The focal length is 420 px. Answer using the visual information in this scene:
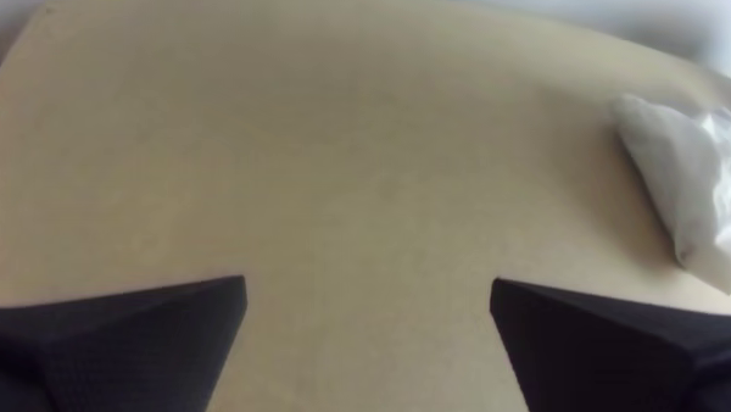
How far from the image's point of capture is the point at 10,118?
0.787 ft

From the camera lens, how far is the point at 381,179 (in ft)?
0.864

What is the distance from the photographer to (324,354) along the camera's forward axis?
20.4cm

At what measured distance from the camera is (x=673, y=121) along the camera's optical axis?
0.281 meters

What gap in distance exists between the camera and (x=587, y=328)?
0.067 meters

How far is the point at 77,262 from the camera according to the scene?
20.2cm

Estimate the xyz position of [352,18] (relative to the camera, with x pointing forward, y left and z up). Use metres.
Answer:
(0.346, 0.011, 0.165)

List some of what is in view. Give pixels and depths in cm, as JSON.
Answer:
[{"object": "shirt", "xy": [706, 188], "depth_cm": 24.1}]

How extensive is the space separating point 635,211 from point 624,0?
0.423m

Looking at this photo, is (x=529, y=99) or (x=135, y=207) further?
(x=529, y=99)

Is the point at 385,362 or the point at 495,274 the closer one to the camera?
the point at 385,362

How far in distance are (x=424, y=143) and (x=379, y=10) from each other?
0.520ft

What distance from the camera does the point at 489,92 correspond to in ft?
1.060

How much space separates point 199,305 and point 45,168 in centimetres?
23.8

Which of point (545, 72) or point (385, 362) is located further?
point (545, 72)

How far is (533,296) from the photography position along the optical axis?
0.087 meters

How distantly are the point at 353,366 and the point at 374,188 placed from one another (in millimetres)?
109

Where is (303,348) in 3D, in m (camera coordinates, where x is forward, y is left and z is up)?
(0.204, 0.031, -0.072)
